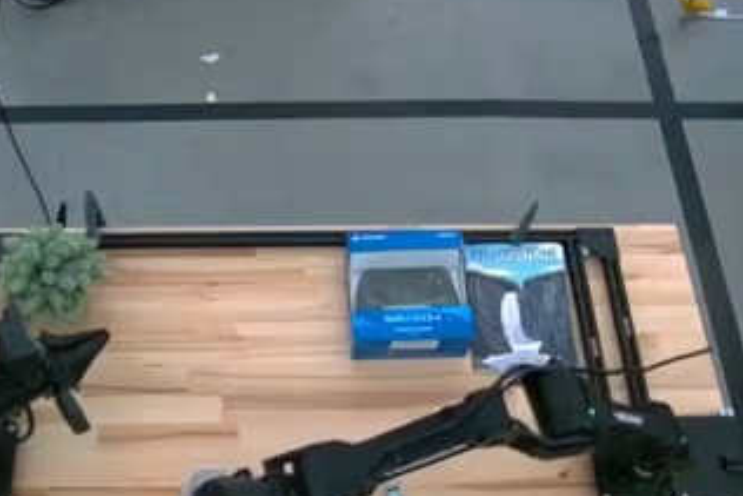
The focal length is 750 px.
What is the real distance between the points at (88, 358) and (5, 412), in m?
0.114
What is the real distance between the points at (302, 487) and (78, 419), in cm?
27.4
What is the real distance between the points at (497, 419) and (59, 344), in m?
0.519
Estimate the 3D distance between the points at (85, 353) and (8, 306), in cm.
11.3
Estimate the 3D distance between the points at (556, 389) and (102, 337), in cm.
53.2
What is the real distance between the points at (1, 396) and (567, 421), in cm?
61.2
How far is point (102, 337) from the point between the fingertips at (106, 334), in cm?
1.1
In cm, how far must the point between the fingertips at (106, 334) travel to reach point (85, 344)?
2.8
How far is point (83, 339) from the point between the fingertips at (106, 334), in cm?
3.0
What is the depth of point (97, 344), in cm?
91.7
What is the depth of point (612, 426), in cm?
78.3
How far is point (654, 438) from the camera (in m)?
0.869
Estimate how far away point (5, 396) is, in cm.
85.9
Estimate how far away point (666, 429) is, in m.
0.895
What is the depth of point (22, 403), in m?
0.881
